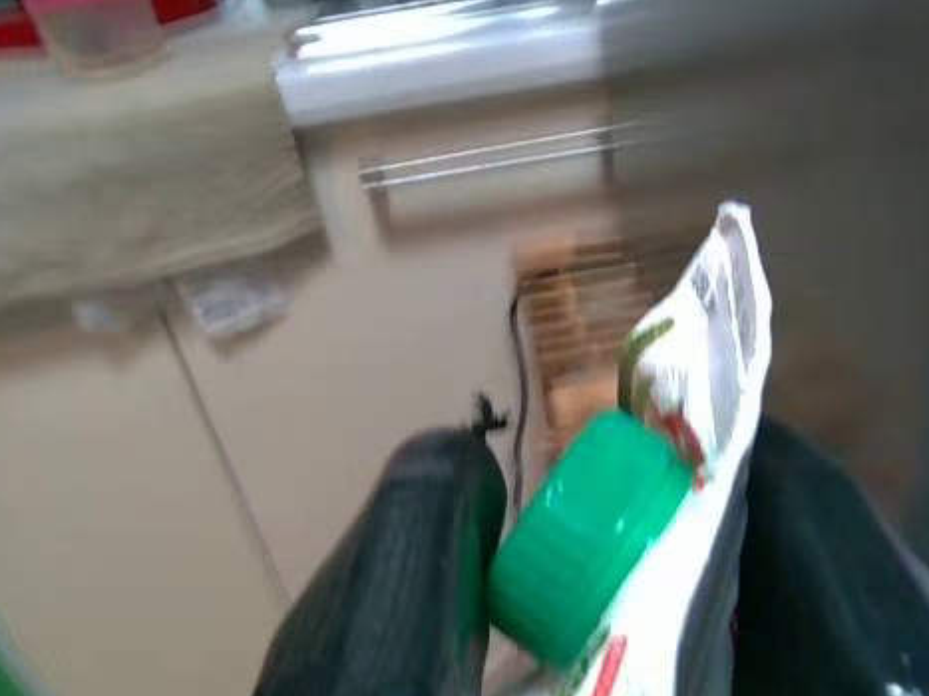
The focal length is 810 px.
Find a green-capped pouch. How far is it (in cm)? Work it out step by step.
Pixel: (647, 541)
Opposite edges: (537, 511), (743, 533)
Size in the image = √((743 − 537)² + (533 − 511)²) = 207 px
True size ≈ 2.0 cm
Distance = focal length × true size / size in the image = 810 × 2.0 / 207 = 7.8 cm
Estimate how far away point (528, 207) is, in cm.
63.9
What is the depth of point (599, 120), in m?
0.61
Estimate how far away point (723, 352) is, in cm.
8.6
